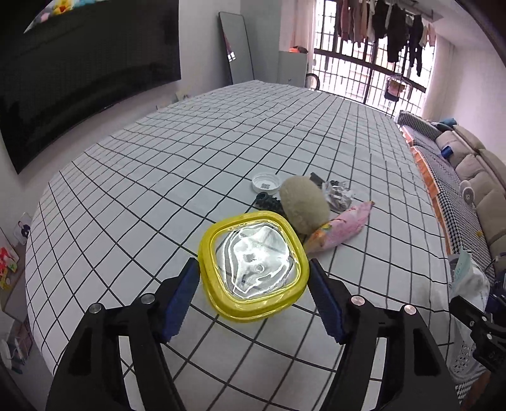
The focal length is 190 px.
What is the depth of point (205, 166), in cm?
31.2
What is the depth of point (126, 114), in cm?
106.2
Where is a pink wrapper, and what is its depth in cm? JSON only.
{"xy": [348, 224], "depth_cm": 19.7}
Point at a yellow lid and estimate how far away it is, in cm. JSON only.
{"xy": [253, 264], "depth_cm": 11.1}
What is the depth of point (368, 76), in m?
2.498
